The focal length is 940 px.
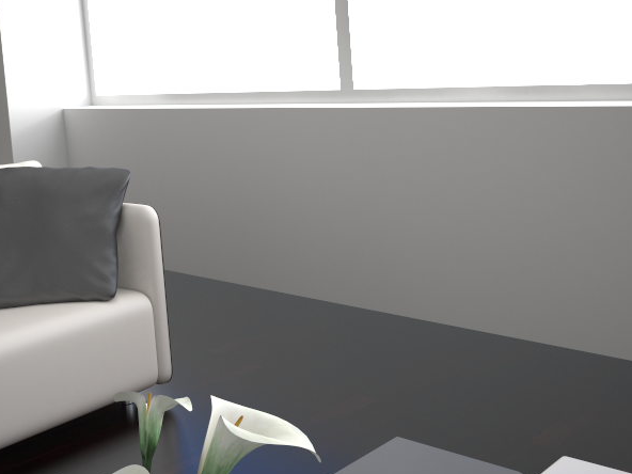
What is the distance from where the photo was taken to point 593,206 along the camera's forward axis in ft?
10.9

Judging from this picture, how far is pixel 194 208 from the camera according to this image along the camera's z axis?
479 centimetres

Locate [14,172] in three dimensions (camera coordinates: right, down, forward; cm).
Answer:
(-103, -22, 317)

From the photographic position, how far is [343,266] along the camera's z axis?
4165 mm

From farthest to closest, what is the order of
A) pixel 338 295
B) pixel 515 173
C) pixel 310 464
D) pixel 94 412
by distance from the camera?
pixel 338 295
pixel 515 173
pixel 94 412
pixel 310 464

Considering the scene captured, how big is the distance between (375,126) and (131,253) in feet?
4.08

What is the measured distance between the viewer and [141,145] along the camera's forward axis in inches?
197

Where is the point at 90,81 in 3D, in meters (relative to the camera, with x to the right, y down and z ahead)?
(-1.37, -0.94, 5.57)

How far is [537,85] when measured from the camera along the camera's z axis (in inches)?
141

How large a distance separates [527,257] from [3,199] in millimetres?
1879

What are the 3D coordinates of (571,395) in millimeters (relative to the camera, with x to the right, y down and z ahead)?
(795, 487, 3070)

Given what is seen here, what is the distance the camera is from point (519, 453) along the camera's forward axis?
2695mm

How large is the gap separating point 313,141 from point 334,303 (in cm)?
72

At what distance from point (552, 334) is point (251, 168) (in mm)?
1623

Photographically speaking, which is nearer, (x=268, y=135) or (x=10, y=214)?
(x=10, y=214)

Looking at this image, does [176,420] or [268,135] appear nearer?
[176,420]

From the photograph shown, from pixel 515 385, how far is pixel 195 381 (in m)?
1.09

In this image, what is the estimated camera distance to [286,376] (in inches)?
133

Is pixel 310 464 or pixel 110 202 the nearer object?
pixel 310 464

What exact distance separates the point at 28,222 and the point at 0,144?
8.04 ft

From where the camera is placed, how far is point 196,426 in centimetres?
299

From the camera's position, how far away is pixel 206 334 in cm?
390

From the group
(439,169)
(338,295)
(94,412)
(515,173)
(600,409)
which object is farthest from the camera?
(338,295)
